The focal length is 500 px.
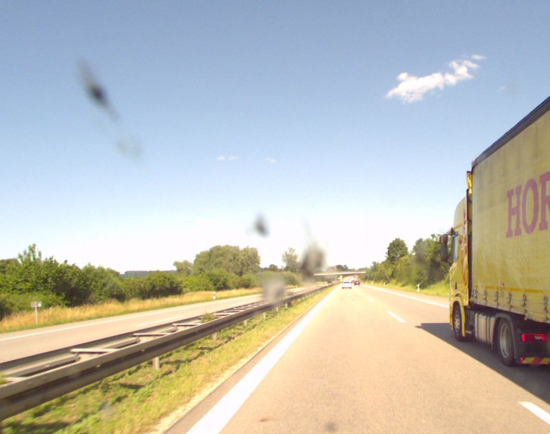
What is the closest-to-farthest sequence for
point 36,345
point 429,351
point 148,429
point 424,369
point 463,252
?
point 148,429 → point 424,369 → point 429,351 → point 463,252 → point 36,345

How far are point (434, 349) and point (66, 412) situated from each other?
7240mm

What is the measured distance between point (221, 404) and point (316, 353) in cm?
425

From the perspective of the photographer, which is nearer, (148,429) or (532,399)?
(148,429)

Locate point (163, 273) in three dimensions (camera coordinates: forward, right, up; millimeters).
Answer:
(69087, -14354, -7782)

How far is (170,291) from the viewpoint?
238ft

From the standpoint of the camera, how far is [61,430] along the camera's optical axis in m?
5.00

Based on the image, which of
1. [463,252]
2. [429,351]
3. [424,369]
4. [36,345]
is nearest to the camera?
[424,369]

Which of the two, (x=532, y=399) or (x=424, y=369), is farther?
(x=424, y=369)

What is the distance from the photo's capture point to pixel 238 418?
5.39m

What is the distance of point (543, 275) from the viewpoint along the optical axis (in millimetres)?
6552

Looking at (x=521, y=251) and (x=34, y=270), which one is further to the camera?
(x=34, y=270)

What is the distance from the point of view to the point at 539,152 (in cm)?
691

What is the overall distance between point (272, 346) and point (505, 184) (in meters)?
6.15

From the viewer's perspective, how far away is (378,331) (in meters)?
14.0

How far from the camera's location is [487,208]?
9.29 metres

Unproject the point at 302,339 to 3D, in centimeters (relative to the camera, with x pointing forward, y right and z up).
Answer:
(1257, 77, -313)

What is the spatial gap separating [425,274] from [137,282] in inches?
1539

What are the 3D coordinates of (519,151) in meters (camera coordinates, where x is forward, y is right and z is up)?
(7.76, 3.96, 1.03)

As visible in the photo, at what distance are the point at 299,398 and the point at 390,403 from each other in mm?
1182

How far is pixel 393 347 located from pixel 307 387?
171 inches

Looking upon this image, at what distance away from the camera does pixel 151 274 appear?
68.4 metres

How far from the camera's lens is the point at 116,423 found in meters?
5.25
